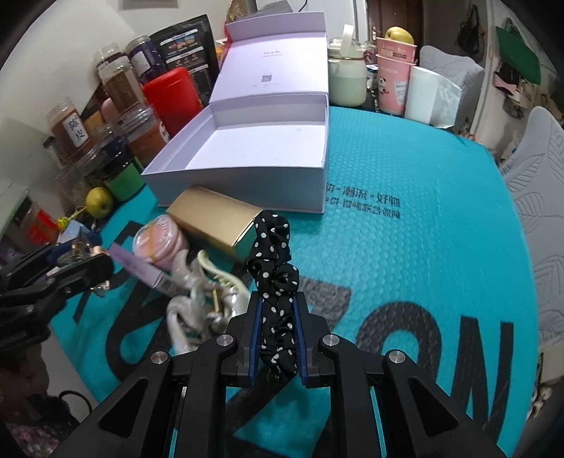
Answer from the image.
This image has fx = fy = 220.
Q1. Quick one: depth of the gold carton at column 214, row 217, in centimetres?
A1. 19.0 centimetres

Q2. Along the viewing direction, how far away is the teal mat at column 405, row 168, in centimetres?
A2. 24.9 centimetres

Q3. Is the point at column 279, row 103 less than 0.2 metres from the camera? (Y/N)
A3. N

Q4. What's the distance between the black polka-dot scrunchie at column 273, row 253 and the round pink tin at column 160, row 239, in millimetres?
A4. 130 millimetres

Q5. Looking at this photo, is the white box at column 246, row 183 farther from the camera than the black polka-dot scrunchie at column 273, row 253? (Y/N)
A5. Y

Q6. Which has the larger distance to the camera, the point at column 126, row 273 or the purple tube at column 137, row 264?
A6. The point at column 126, row 273

